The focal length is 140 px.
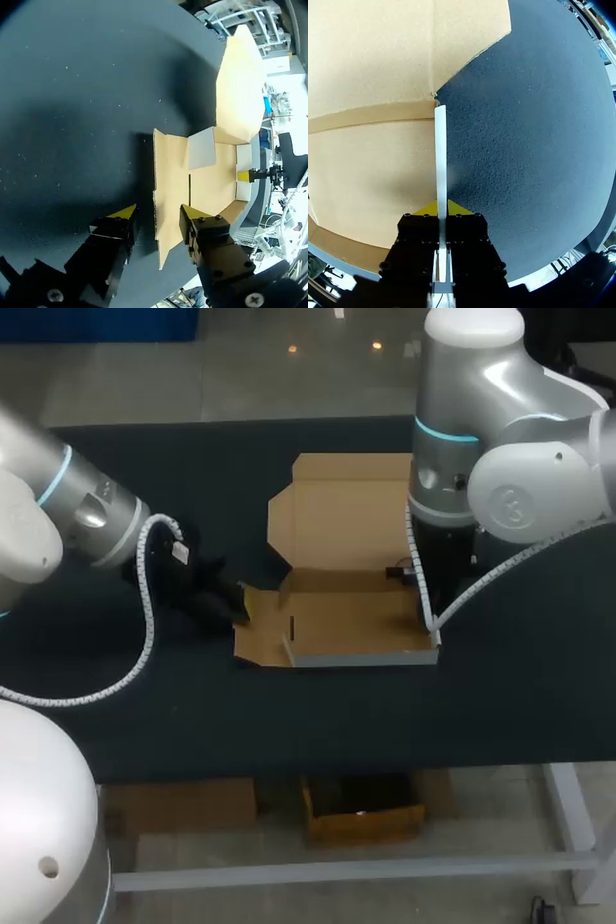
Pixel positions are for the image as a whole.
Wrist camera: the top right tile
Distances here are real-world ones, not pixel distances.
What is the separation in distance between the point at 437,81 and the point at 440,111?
0.051 metres

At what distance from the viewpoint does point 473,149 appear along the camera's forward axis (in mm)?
108

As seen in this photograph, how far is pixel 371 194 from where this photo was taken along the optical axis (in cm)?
9.9

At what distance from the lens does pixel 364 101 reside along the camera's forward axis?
0.088 m

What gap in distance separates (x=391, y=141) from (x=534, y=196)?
147 mm

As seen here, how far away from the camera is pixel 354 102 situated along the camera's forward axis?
8.6cm

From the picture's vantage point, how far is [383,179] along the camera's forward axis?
0.326 feet

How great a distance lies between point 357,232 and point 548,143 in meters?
0.233

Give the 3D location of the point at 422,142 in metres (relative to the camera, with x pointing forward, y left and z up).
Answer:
(0.101, 0.030, 0.009)

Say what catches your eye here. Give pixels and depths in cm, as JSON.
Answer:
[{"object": "thin upright side wall", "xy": [440, 155], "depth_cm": 6.7}]

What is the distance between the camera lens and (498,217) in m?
0.120

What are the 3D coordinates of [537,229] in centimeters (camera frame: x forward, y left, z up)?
(13.4, -10.1, -9.5)

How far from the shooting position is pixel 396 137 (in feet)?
0.319

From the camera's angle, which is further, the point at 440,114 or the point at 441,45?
the point at 441,45

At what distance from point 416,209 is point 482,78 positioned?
0.127m

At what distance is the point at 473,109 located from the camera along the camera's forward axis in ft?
0.341

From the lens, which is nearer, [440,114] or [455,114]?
[440,114]
